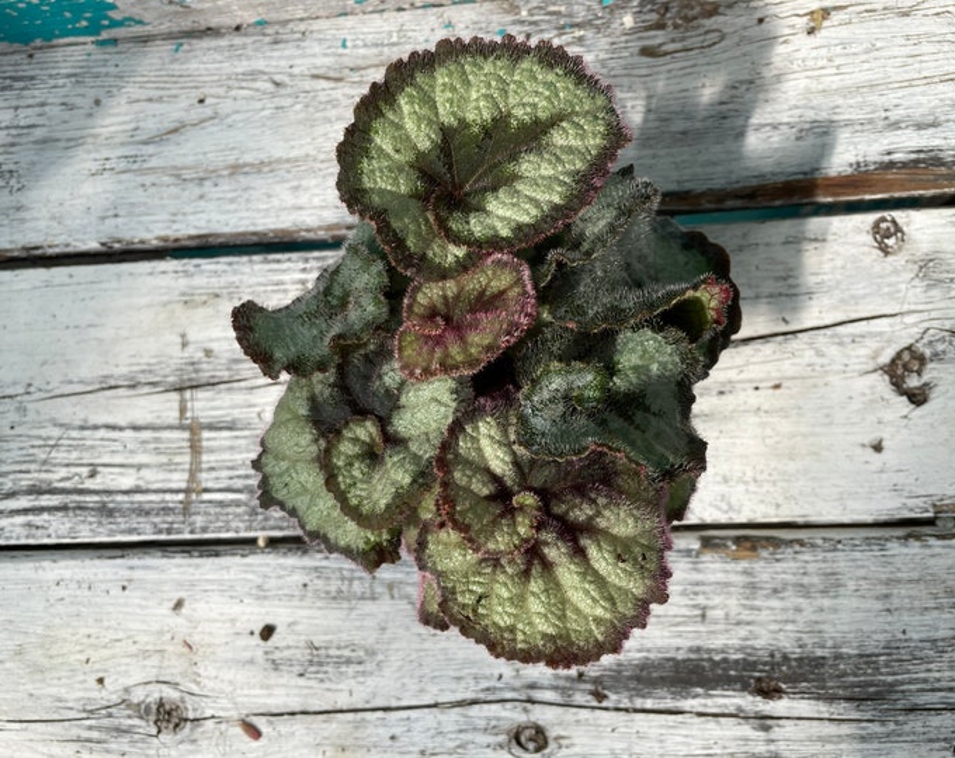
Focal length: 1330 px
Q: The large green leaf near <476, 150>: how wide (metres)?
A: 0.098 m
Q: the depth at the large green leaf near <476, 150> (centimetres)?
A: 46.0 cm
